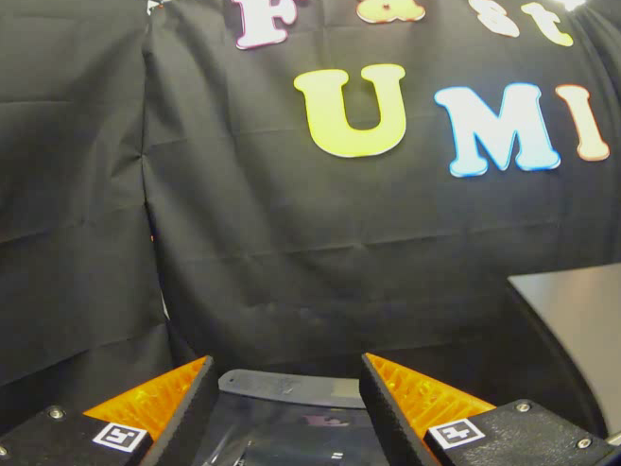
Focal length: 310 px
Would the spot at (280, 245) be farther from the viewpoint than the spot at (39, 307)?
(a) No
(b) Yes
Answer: (b)
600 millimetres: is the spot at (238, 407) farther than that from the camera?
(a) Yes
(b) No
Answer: (b)
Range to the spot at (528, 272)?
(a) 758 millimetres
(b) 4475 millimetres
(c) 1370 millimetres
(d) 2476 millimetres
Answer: (a)
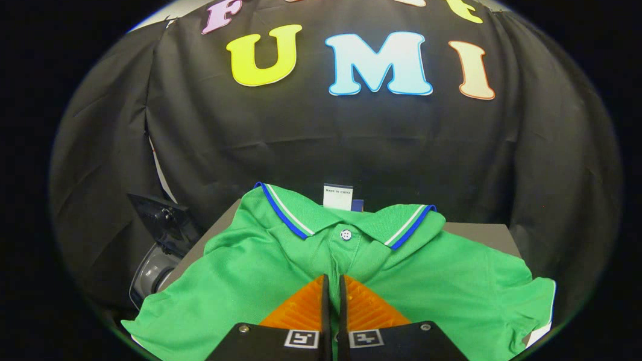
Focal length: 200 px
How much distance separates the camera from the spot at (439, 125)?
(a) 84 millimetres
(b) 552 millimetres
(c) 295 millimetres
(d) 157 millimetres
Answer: (b)
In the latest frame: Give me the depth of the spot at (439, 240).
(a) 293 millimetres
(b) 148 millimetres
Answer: (b)
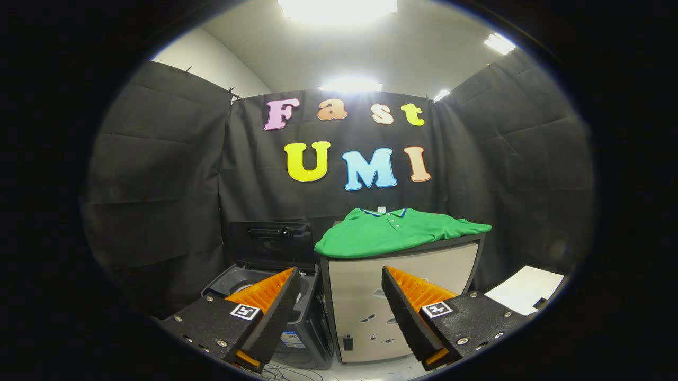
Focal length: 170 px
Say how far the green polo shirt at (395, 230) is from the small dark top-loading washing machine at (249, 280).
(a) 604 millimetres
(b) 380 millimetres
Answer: (a)
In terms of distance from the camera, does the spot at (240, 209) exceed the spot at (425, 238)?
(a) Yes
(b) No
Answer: (a)
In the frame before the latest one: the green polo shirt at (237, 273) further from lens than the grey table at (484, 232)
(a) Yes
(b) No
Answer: (b)
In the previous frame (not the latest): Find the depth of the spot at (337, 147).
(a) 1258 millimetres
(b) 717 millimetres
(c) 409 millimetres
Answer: (b)
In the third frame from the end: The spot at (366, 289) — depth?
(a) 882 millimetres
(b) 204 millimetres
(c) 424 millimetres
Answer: (a)
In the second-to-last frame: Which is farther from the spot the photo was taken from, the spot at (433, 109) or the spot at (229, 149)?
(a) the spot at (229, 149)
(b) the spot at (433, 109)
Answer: (a)
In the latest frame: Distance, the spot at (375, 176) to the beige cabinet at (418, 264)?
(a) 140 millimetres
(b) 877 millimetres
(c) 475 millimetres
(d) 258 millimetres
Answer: (b)
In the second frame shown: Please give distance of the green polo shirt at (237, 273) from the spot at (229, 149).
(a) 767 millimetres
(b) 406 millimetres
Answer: (a)
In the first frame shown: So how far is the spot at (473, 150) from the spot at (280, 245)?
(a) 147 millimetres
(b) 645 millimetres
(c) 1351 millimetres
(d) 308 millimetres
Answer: (b)
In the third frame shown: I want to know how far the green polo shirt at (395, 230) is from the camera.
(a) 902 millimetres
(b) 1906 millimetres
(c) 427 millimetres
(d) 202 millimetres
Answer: (c)
